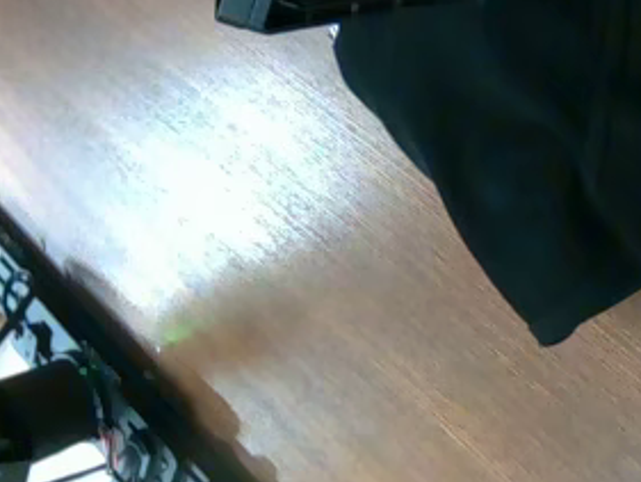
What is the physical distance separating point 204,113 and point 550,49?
9.49 inches

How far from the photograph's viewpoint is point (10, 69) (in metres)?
0.588

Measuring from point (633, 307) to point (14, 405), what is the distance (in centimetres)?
39.3

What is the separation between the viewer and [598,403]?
315mm

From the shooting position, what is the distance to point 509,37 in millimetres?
270

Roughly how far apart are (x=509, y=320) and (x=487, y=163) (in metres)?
0.086

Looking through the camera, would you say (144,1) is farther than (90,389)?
No

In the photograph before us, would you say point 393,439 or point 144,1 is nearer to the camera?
point 393,439

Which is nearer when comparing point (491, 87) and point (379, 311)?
point (491, 87)

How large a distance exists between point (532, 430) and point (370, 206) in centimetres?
13.6

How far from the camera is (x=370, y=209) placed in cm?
38.0

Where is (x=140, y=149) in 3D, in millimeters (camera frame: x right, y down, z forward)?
(-116, -59, 499)

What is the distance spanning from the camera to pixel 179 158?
474 mm

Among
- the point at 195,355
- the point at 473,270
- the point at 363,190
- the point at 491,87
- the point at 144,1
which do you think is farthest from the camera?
the point at 195,355

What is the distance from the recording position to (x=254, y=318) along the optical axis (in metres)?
0.458

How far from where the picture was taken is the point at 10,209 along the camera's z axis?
63.6cm

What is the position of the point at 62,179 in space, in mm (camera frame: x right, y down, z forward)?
(-190, -46, 572)

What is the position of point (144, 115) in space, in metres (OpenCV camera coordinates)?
(-0.111, -0.080, 0.488)

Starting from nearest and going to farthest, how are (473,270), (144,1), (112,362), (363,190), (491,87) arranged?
(491,87)
(473,270)
(363,190)
(144,1)
(112,362)

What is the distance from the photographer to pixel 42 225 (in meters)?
0.605

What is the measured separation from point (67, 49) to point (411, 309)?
1.040ft

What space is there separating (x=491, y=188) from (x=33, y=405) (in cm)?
35.9

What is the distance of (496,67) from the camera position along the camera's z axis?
277 millimetres
